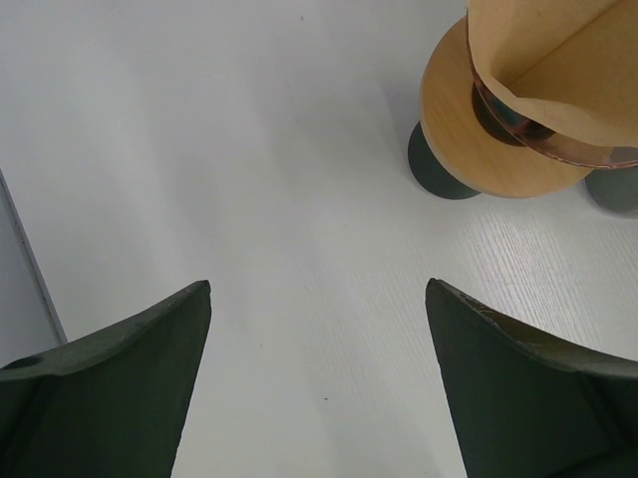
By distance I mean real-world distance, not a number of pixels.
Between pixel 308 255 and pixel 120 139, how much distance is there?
0.220m

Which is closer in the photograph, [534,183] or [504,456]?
[504,456]

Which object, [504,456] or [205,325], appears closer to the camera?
[504,456]

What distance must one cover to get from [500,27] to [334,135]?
20.2 cm

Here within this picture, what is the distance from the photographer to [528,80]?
0.226m

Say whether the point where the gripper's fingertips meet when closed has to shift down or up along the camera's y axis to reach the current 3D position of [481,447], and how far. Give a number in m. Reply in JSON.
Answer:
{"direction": "down", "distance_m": 0.035}

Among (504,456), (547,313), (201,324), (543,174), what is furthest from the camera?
(547,313)

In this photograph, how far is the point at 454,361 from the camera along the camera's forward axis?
0.393ft

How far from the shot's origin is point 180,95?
38.3 cm

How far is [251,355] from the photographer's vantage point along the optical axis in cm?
37.8

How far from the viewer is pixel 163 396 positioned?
10.5 centimetres

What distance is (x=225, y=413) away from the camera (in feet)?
1.241

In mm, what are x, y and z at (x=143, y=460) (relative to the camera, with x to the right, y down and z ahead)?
(-43, 53, 93)

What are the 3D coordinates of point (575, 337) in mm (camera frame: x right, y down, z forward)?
(241, 90, 367)

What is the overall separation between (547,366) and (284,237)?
0.318m

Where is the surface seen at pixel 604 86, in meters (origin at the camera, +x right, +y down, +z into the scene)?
(0.143, -0.079, 0.196)

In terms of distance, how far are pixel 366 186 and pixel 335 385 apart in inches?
7.65

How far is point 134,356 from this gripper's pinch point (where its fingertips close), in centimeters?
7.4

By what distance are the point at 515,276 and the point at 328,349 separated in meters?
0.192

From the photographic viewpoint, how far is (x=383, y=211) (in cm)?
37.4

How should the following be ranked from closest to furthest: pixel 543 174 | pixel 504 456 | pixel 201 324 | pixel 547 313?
pixel 504 456 → pixel 201 324 → pixel 543 174 → pixel 547 313

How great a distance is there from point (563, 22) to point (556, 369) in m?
0.203

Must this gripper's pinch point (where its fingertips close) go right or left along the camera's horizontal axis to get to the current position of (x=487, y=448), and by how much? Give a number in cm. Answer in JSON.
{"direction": "right", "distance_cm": 4.3}

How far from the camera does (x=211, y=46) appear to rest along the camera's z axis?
38.3 centimetres

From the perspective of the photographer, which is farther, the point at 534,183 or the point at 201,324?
the point at 534,183

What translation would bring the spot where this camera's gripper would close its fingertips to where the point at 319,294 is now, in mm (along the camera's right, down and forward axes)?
(-1, 33, 227)

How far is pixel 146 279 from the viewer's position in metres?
0.382
